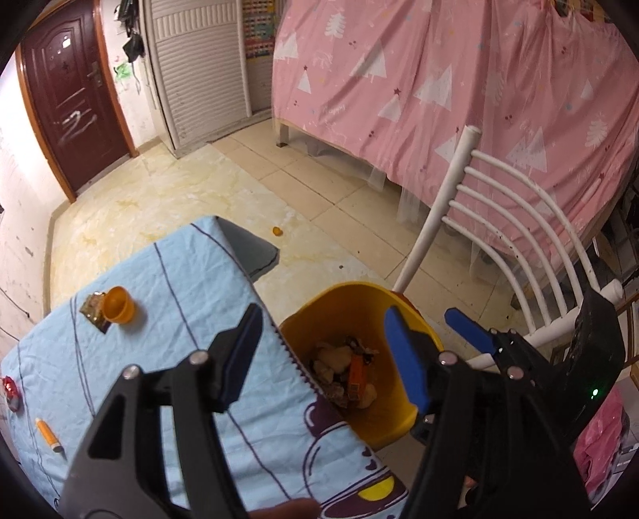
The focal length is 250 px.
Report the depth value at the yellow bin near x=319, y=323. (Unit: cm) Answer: 42 cm
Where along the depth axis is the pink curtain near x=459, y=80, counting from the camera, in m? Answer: 0.73 m
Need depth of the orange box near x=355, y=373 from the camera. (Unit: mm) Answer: 435 mm
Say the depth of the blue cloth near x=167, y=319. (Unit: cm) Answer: 21 cm
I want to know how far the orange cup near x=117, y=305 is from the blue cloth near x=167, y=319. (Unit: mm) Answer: 71 mm
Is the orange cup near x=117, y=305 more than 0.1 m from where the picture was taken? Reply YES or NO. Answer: YES
